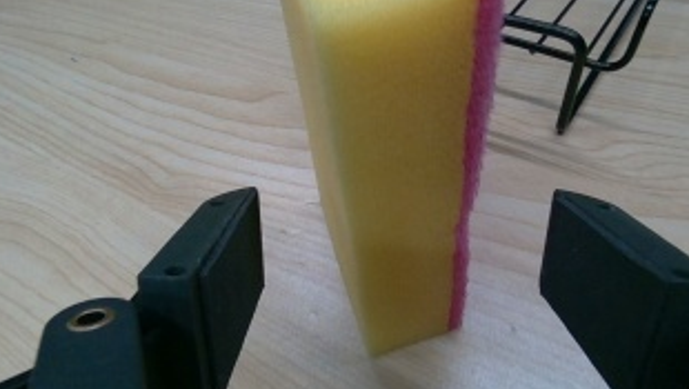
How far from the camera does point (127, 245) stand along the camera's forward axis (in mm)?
186

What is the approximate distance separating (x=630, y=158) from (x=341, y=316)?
12.7 centimetres

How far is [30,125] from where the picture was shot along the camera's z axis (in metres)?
0.250

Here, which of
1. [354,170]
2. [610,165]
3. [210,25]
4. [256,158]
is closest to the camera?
[354,170]

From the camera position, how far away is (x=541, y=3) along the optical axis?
27.0cm

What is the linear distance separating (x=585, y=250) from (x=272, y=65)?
0.208 m

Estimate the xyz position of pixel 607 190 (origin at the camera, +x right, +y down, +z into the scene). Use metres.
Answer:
(0.097, -0.002, 0.174)

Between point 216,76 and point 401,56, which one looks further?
point 216,76

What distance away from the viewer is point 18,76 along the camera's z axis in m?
0.285

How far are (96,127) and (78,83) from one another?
49mm

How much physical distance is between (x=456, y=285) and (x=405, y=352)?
0.031 m

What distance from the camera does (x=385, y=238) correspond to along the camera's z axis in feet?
0.344

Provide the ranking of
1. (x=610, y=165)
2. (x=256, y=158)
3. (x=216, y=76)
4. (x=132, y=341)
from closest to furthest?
(x=132, y=341)
(x=610, y=165)
(x=256, y=158)
(x=216, y=76)

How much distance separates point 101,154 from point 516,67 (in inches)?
7.85

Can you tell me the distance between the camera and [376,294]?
4.74 inches

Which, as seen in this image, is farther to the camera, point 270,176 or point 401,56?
point 270,176

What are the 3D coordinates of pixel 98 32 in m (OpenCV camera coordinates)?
(-0.153, -0.101, 0.310)

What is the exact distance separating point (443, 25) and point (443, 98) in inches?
0.53

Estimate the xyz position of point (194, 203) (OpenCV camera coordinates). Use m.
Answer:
(-0.060, 0.004, 0.197)

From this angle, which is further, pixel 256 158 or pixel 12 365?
pixel 256 158

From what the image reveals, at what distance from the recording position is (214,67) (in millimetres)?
264

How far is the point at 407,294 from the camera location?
0.124 meters

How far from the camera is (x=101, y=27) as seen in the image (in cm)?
31.4
